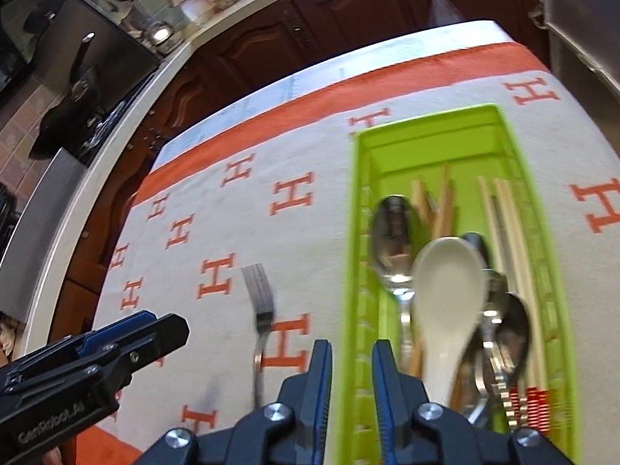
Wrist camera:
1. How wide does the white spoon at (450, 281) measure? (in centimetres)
I'd say 3.3 cm.
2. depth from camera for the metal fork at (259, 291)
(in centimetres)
Depth: 26.9 cm.
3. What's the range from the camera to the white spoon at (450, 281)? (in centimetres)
The white spoon at (450, 281) sits about 16.5 cm away.
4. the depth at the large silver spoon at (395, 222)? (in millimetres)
Roughly 201 mm from the viewpoint.
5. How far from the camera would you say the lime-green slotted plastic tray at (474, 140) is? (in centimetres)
23.0 cm from the camera.
